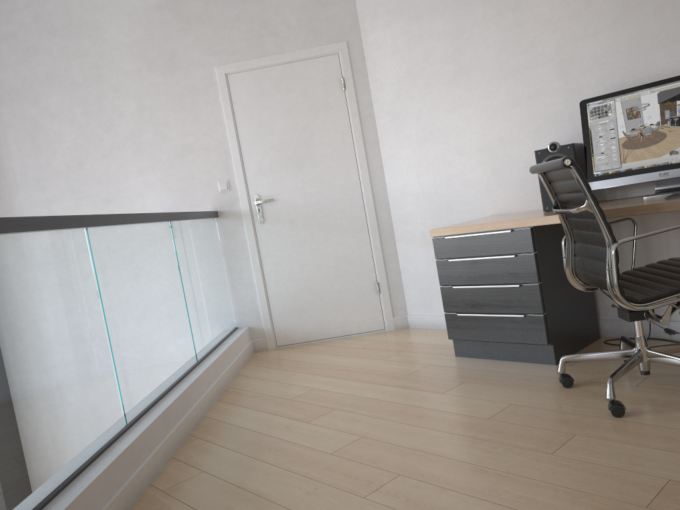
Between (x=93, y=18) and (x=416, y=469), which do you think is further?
(x=93, y=18)

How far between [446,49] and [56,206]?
10.0ft

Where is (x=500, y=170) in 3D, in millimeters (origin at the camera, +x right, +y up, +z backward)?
(980, 517, -3597)

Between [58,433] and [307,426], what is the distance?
3.56 feet

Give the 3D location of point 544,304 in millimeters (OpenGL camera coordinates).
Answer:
(1005, -244, -2899)

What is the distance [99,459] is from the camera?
2142mm

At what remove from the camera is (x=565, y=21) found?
3.15 m

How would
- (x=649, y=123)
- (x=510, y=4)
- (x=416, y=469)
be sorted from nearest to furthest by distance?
(x=416, y=469) < (x=649, y=123) < (x=510, y=4)

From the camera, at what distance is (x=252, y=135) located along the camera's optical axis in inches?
170

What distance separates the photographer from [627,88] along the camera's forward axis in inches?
112

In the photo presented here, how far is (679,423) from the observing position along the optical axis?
207cm

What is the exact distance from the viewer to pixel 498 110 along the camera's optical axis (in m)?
3.54

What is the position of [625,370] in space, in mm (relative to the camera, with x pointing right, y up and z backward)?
(1113, -449, -2297)

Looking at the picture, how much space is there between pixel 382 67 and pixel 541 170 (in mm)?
2024

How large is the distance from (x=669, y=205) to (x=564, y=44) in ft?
4.03

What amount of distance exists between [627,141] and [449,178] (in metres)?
1.22

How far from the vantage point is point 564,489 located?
1774 mm

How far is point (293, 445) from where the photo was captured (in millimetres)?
2482

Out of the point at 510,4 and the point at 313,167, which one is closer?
the point at 510,4

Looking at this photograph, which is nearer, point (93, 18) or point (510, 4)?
point (510, 4)

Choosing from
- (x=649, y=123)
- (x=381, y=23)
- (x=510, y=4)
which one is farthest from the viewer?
(x=381, y=23)

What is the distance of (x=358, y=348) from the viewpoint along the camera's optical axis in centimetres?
399

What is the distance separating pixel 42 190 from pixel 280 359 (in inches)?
87.8
